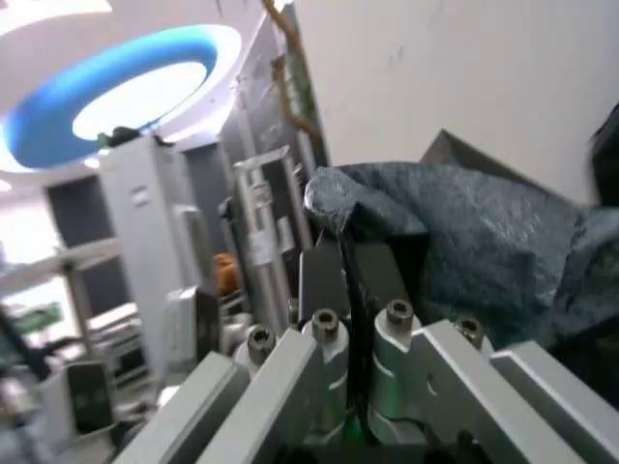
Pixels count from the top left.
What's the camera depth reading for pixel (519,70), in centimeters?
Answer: 48 centimetres
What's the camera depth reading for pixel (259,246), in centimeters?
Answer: 128 centimetres
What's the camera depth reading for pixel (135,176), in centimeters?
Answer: 148 centimetres
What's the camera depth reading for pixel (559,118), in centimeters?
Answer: 44 centimetres
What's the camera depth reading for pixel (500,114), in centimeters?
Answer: 52 centimetres
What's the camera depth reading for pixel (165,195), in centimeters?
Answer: 154 centimetres
